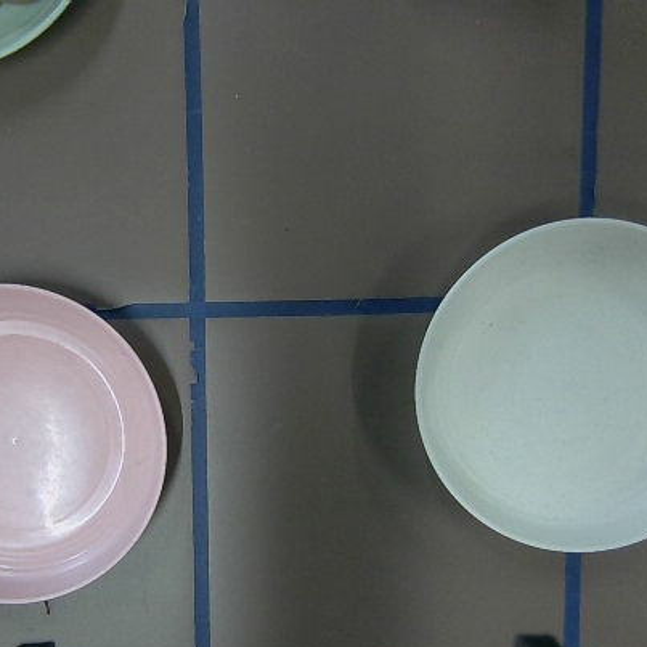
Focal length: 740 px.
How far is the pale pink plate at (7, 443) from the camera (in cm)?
47.5
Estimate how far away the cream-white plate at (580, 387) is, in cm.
44.5
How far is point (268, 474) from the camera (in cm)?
48.5
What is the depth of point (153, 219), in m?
0.47
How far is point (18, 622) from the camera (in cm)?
50.3
